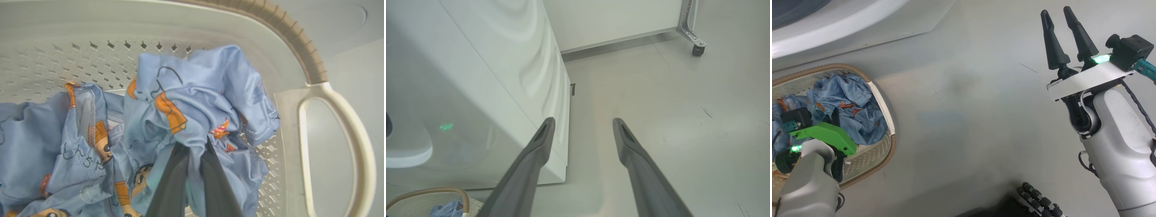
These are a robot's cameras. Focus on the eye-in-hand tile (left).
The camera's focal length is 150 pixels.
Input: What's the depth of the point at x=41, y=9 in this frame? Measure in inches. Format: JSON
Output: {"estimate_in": 3.6}
